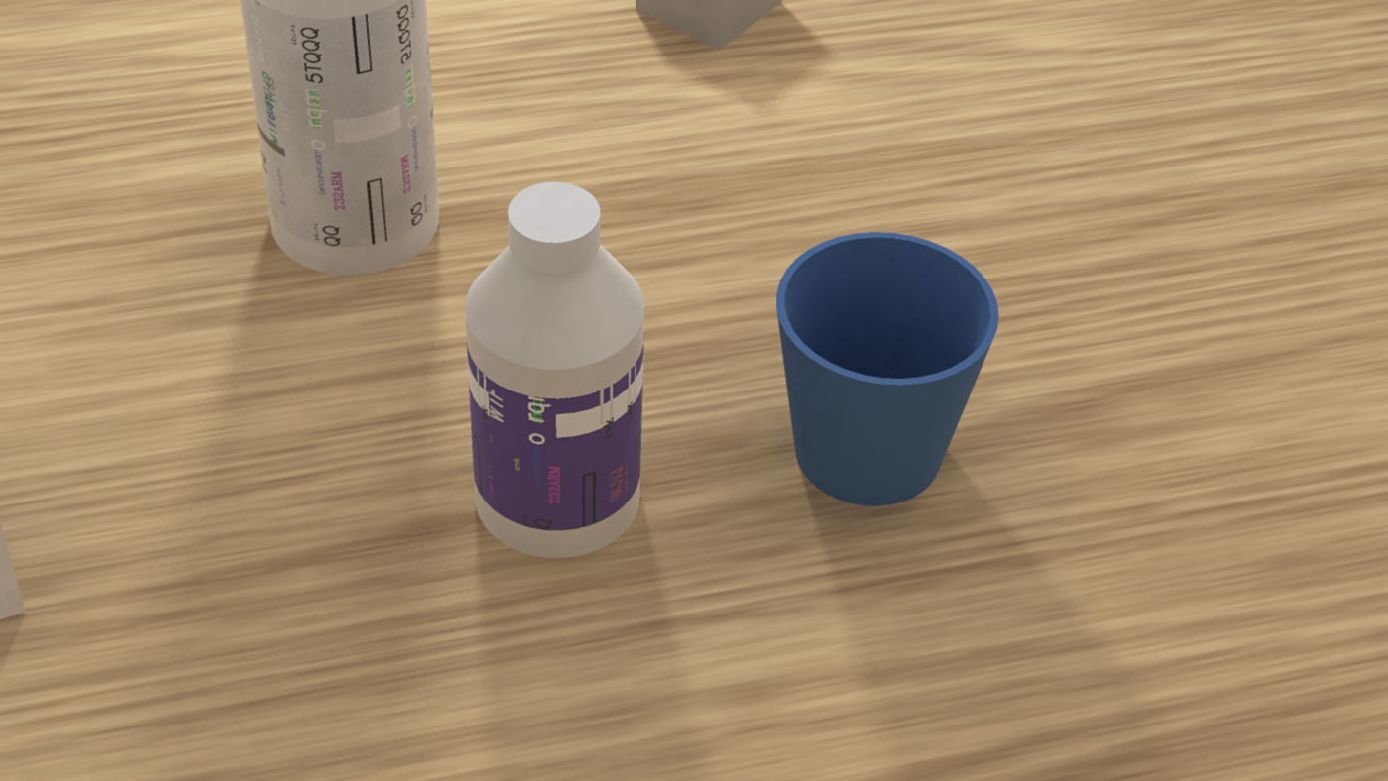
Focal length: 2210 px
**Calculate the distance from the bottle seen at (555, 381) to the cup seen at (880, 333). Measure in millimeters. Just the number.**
157

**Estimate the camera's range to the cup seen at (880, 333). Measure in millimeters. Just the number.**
835

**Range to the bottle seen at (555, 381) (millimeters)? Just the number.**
732

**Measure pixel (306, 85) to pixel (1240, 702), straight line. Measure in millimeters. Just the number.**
406

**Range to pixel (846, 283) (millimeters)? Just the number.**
820

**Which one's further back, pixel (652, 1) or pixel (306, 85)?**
pixel (652, 1)

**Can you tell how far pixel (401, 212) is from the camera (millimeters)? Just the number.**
886

